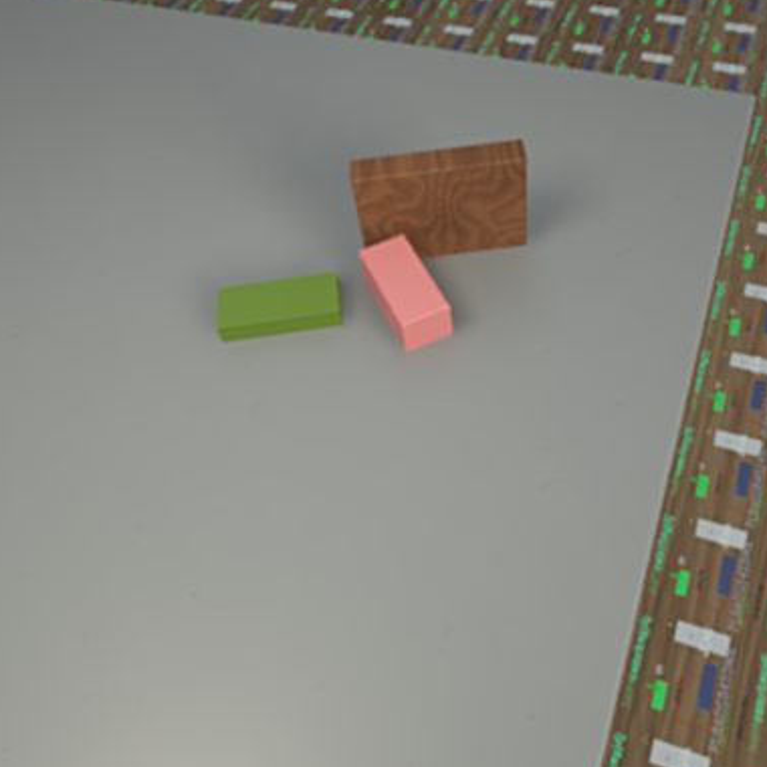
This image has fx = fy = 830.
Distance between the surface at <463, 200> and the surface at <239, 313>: 15.7 cm
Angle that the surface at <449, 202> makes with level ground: 90 deg
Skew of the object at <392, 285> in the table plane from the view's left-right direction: 67 deg
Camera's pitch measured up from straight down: 36 deg
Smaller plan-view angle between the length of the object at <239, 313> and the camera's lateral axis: 5 deg
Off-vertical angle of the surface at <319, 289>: 90 deg
